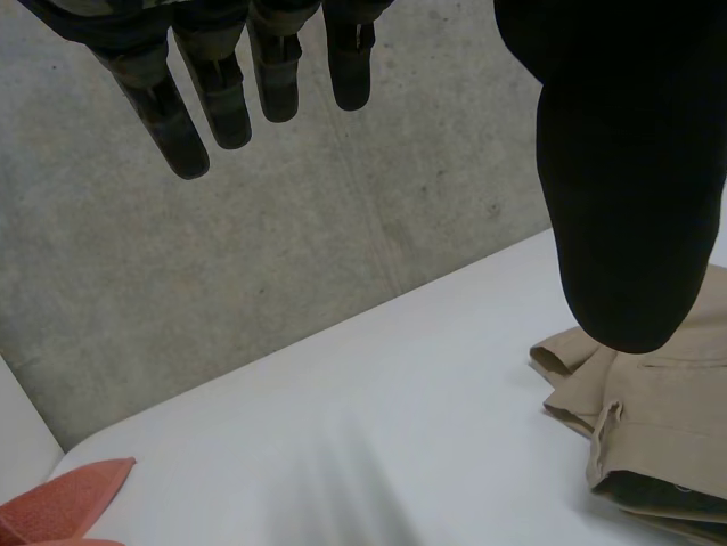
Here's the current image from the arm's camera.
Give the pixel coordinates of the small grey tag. not in this picture
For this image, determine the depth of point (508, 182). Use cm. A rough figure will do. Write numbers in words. seventy-nine centimetres
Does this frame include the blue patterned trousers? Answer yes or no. no
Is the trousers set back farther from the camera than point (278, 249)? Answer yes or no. no
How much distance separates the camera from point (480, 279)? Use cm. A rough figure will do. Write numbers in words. seventy centimetres
